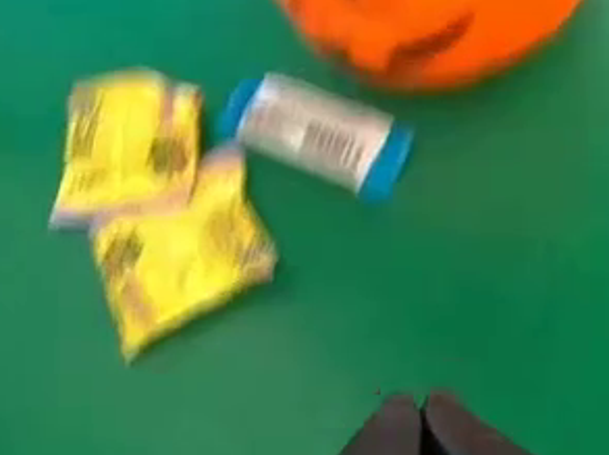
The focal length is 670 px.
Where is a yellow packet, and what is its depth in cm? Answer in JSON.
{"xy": [183, 258], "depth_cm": 30.8}
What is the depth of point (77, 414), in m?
0.307
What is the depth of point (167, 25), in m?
0.364
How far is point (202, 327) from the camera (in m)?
0.307
